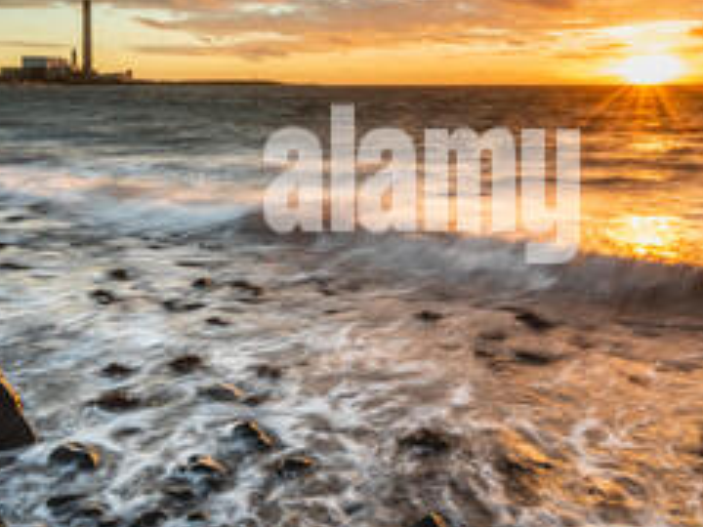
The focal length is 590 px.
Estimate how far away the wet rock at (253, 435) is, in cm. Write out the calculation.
Edge pixels: (236, 423), (276, 448)
Real span ≈ 28.2 cm
Apparent span = √((276 − 236)² + (448 − 423)²) = 47 px
Depth = focal length × real span / apparent span = 590 × 28.2 / 47 = 354.0 cm
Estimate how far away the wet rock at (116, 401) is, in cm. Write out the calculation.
Edge pixels: (94, 400), (140, 400)
Real span ≈ 30.7 cm
Apparent span = 140 − 94 = 46 px
Depth = focal length × real span / apparent span = 590 × 30.7 / 46 = 393.8 cm
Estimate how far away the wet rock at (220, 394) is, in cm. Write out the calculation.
Edge pixels: (200, 390), (246, 394)
Real span ≈ 31.5 cm
Apparent span = √((246 − 200)² + (394 − 390)²) = 46 px
Depth = focal length × real span / apparent span = 590 × 31.5 / 46 = 404.0 cm
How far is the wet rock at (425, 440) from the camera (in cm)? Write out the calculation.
Edge pixels: (401, 437), (451, 445)
Real span ≈ 30.5 cm
Apparent span = √((451 − 401)² + (445 − 437)²) = 51 px
Depth = focal length × real span / apparent span = 590 × 30.5 / 51 = 352.8 cm
